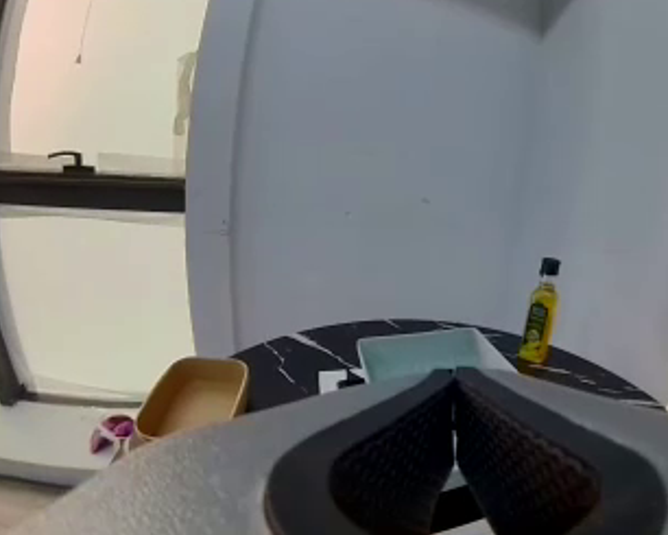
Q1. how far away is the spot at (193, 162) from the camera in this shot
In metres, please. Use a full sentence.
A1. From where the picture was taken, the spot at (193, 162) is about 0.807 m away.

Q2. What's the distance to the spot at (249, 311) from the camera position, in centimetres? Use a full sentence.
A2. The spot at (249, 311) is at a depth of 98.0 cm.

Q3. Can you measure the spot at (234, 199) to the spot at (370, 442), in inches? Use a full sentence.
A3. The estimated distance from the spot at (370, 442) to the spot at (234, 199) is 34.3 in.

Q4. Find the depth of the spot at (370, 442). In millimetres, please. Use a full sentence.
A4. Looking through the camera, the spot at (370, 442) is about 72 mm away.

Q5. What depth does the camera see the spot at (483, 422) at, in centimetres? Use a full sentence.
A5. The spot at (483, 422) lies at roughly 8.1 cm from the camera.

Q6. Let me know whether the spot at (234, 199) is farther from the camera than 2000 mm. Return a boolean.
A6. False

